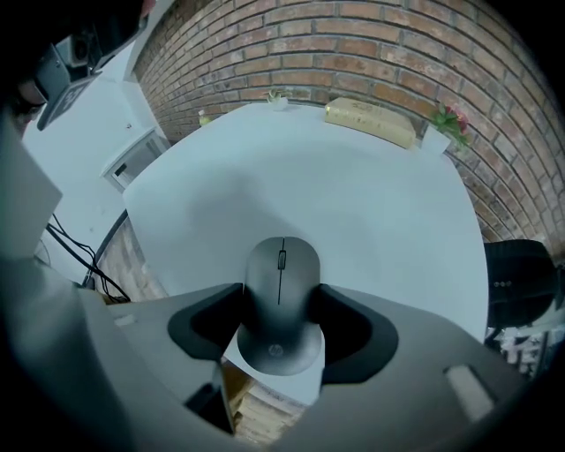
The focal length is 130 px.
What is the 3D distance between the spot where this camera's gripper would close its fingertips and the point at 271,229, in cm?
6.0

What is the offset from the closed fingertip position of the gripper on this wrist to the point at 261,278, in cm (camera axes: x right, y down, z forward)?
(-0.9, -1.2, -1.4)

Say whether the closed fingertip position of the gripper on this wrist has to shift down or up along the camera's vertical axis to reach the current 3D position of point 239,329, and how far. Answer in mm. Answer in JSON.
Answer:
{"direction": "down", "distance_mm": 24}

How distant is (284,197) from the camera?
0.558 ft

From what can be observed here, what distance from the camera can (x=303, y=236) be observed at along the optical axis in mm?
140

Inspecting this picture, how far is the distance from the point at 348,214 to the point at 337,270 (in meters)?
0.068

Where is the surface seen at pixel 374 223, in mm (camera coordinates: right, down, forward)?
(109, 3, 141)

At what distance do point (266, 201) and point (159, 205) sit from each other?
0.198m

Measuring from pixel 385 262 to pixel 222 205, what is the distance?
208mm

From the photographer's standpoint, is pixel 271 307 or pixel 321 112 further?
pixel 321 112

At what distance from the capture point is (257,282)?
0.090 metres

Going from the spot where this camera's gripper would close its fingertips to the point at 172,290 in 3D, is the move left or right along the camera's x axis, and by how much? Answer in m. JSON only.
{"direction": "left", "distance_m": 0.117}

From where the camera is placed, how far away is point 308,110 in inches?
14.02

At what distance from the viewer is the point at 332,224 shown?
0.145 m

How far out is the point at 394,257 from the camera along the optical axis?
11.8 cm

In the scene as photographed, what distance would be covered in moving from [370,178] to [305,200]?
114mm

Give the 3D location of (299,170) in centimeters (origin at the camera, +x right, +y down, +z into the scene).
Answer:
(2.5, -7.8, 19.6)

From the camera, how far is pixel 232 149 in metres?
0.248

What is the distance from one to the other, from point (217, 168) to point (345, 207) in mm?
221

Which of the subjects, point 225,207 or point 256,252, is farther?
point 225,207

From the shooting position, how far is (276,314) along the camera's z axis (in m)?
0.078

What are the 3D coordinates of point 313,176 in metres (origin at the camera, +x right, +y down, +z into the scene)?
(0.045, -0.067, 0.187)

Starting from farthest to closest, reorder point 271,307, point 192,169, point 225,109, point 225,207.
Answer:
point 225,109, point 192,169, point 225,207, point 271,307

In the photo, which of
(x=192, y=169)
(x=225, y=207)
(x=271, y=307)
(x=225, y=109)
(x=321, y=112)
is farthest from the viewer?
(x=225, y=109)

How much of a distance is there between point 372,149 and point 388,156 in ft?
0.115

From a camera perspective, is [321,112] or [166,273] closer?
[166,273]

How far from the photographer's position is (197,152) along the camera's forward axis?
0.264 m
